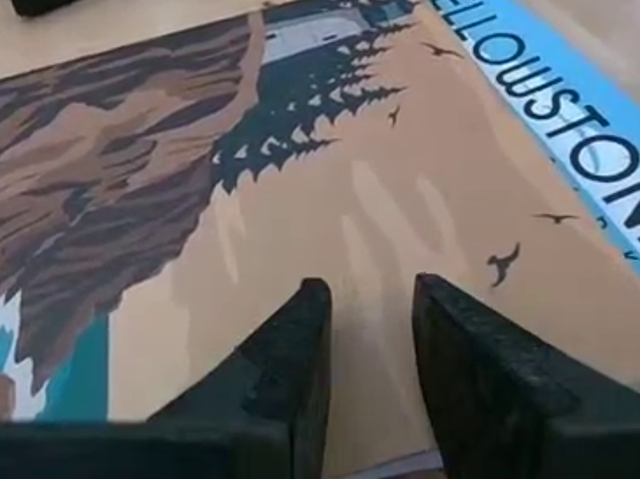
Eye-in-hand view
Question: Current distance from fingertips to the book at column 39, row 232?
Answer: 8.9cm

